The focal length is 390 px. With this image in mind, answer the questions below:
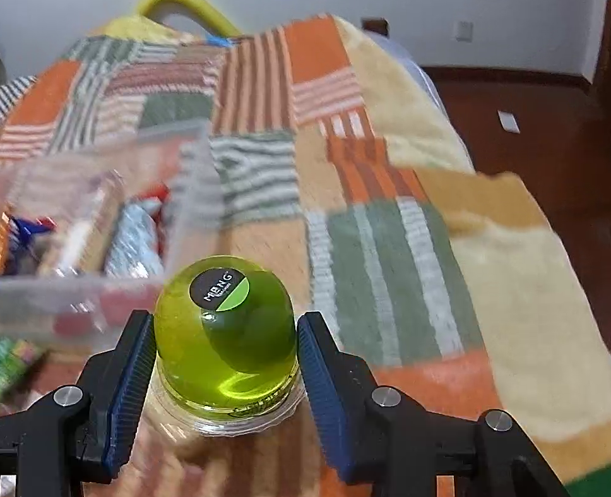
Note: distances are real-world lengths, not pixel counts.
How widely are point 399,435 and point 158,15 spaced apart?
1.651 metres

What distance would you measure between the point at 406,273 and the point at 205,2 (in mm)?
1479

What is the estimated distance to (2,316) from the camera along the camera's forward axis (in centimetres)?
20.0

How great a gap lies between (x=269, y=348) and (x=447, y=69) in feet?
6.036

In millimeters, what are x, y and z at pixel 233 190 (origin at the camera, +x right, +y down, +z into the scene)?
(-61, -50, 327)

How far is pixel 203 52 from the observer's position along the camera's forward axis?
0.702 m

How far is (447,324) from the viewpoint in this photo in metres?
0.221

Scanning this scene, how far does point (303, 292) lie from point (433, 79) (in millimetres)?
1713

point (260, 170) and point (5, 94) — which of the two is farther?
point (5, 94)

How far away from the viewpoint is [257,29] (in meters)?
1.404

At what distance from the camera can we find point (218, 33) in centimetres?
137.4

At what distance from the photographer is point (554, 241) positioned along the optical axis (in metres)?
0.267

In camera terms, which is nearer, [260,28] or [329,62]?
[329,62]

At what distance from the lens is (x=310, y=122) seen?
0.512 m

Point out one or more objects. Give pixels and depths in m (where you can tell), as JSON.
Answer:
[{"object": "green jelly cup", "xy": [225, 333], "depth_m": 0.106}, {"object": "patchwork blanket", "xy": [360, 251], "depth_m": 0.263}, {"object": "clear plastic bin", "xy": [32, 288]}]

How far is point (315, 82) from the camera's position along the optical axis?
550 millimetres

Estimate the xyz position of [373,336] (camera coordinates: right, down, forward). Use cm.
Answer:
(4.1, 5.1, 22.4)

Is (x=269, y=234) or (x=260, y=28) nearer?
(x=269, y=234)
